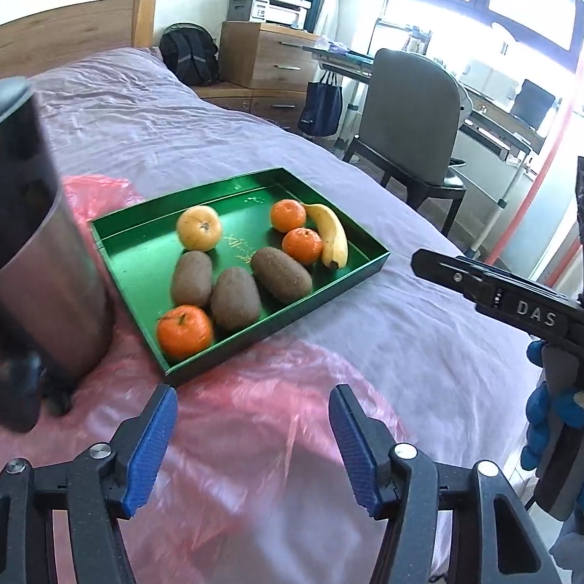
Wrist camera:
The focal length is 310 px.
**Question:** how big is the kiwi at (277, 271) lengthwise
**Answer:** 69 mm

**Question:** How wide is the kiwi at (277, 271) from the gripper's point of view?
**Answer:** 41 mm

